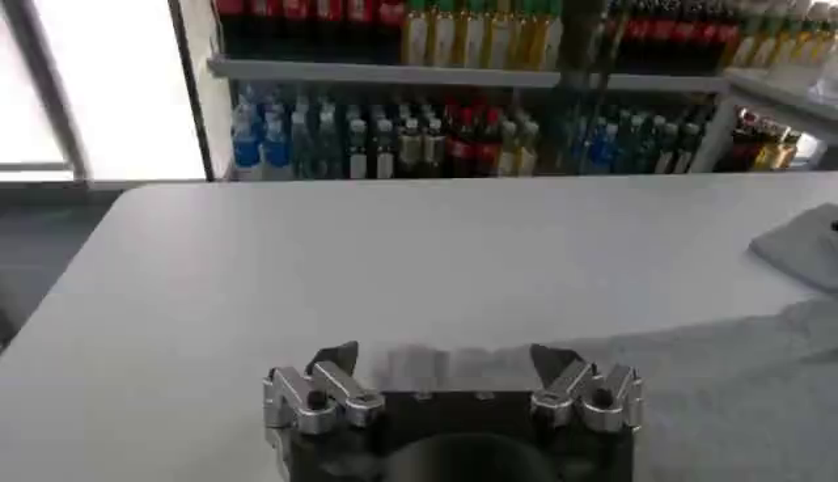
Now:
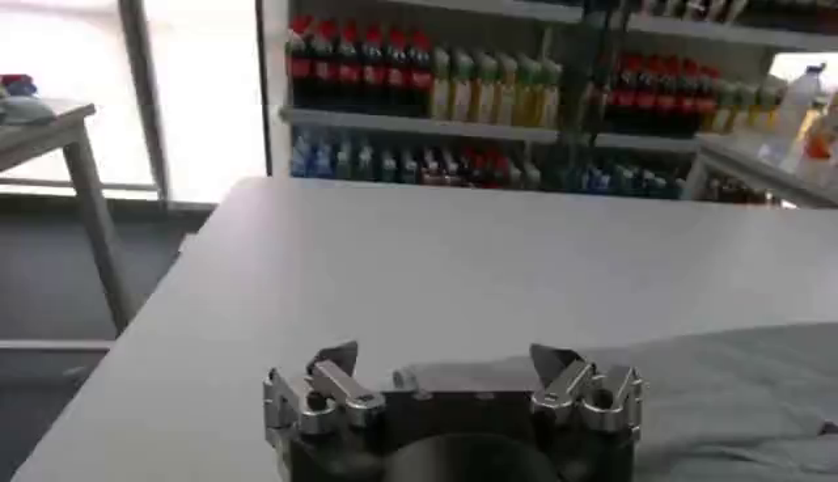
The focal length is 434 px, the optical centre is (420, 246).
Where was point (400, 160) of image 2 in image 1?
[370, 119]
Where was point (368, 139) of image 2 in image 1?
[328, 92]
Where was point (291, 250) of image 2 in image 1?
[218, 364]
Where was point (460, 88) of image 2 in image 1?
[441, 22]
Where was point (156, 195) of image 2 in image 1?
[70, 175]
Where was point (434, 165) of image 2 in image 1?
[412, 123]
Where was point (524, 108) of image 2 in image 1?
[520, 45]
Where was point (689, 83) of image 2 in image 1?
[712, 6]
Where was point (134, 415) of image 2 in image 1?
out of view
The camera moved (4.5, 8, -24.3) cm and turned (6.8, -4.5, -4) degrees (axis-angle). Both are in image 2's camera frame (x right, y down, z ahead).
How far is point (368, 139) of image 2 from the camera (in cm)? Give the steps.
In image 1: (328, 92)
Lens distortion: small
Without the rotation = (328, 92) rotated by (-6.8, 4.5, 4) degrees = (374, 145)
Shift in x = 374 - 368 = 6 px, too small to triangulate
Estimated depth: about 158.5 cm
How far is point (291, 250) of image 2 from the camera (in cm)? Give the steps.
In image 1: (218, 364)
Lens distortion: small
Without the rotation = (218, 364) rotated by (-6.8, 4.5, 4) degrees = (242, 403)
Shift in y = 403 - 250 = 153 px
Pixels from centre = 403 - 246 = 157 px
Depth = (focal length * move down - pixels from centre * move ahead) / shift = (434 * 8 - 157 * (-24.3)) / 153 = (3472 - (-3815.1)) / 153 = 7287.1 / 153 = 47.6 cm
